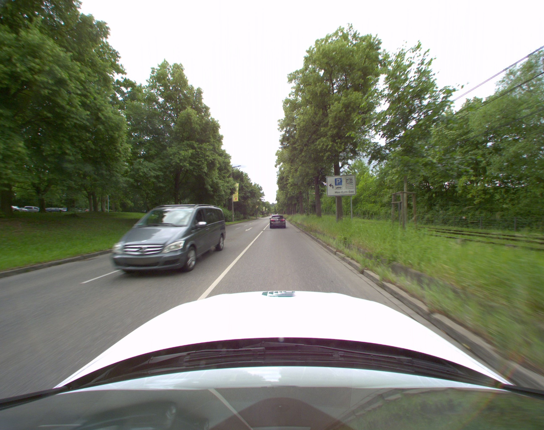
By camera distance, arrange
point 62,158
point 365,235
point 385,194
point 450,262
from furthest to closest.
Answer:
point 385,194 > point 62,158 > point 365,235 > point 450,262

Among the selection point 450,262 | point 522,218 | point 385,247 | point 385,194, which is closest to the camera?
point 450,262

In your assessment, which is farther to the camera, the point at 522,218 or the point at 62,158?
the point at 522,218

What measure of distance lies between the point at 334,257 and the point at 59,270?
8.90m

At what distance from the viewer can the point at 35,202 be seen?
2733 inches

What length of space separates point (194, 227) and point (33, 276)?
4547 millimetres

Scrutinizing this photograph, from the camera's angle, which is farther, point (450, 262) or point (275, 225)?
point (275, 225)

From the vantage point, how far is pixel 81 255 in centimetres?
831

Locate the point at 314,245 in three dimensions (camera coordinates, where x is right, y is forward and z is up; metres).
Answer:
(1.88, 9.82, -1.49)

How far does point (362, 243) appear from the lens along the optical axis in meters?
6.44

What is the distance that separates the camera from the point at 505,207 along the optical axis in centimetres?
1736

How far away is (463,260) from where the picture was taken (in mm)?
3140

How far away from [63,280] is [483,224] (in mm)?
28243

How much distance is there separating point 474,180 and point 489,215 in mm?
5993

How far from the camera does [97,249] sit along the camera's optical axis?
30.0 ft

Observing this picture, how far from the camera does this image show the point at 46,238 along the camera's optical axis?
402 inches

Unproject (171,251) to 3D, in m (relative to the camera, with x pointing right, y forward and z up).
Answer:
(-2.97, 5.82, -1.07)

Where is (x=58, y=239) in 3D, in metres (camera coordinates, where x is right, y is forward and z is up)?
(-11.30, 10.60, -1.31)

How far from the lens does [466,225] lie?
63.9ft

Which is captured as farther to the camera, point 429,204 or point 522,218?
point 429,204

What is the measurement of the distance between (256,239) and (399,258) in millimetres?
8915

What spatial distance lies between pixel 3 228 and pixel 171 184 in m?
10.3

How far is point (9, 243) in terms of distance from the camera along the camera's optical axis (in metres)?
8.57
